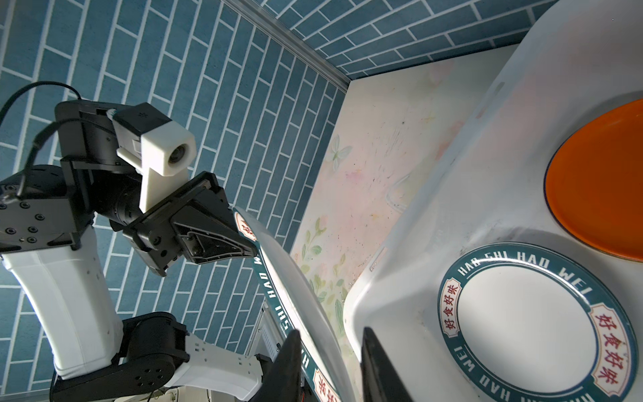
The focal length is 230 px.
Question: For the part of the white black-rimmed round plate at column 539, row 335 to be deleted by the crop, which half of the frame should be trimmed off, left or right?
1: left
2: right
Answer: 2

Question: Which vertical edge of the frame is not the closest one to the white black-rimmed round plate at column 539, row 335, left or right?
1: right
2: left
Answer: 2

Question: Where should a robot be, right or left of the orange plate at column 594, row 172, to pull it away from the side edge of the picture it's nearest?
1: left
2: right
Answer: 1

